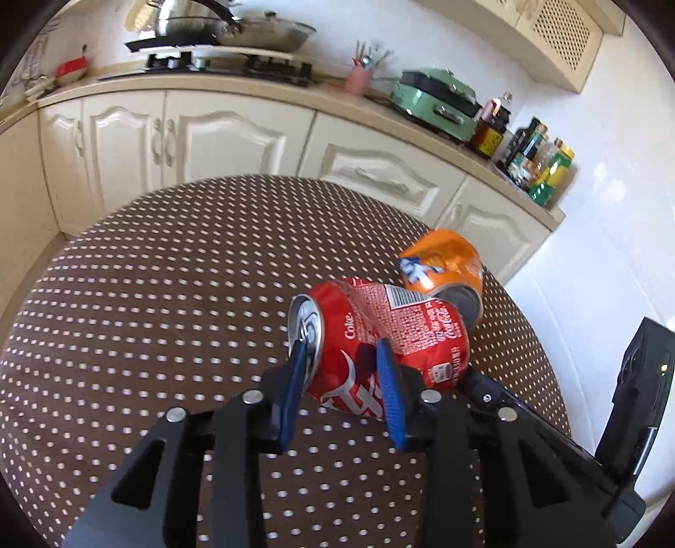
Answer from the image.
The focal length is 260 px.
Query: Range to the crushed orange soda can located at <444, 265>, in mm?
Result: 207 millimetres
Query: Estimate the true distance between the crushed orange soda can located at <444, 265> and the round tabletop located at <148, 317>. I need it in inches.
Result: 9 inches
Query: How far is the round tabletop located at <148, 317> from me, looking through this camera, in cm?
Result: 13 centimetres
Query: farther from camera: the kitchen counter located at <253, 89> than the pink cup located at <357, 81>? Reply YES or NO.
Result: NO
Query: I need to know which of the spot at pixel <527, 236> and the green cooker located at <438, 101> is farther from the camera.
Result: the spot at pixel <527, 236>
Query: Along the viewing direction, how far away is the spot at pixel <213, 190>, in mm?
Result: 245 millimetres
